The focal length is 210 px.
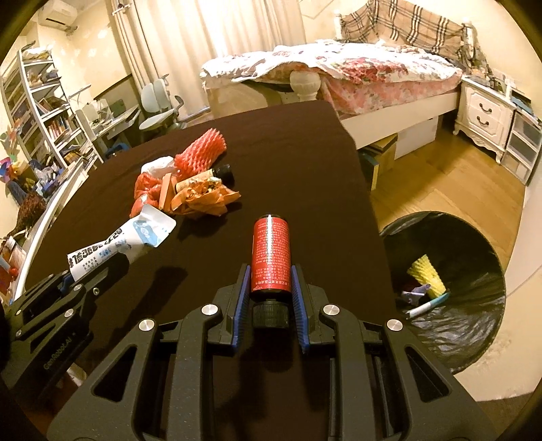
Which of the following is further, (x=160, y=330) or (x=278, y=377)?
(x=278, y=377)

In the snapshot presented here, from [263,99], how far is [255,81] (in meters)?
0.09

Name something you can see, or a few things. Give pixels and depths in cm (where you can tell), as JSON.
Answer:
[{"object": "bottle", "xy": [270, 253], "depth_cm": 11.5}, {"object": "bin", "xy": [474, 237]}]

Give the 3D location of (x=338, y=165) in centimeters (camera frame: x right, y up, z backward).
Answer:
(7.3, 5.9, -21.6)

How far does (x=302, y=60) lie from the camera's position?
0.43 m

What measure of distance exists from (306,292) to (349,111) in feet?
2.47

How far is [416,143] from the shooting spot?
3.469 ft

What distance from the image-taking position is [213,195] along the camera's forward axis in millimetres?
186

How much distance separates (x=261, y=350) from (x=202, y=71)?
2217 mm

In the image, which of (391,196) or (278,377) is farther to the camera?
(391,196)

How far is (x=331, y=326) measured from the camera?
0.233ft

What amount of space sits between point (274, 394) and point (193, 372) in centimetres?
8.1

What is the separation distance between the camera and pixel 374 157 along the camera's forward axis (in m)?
0.89

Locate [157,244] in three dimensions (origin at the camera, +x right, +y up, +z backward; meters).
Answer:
(-0.088, -0.020, -0.143)

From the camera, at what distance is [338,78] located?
1.657 ft

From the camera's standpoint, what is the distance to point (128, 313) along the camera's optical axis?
0.483 ft

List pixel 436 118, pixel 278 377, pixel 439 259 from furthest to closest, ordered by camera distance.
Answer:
pixel 436 118
pixel 439 259
pixel 278 377

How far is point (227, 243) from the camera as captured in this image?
179mm
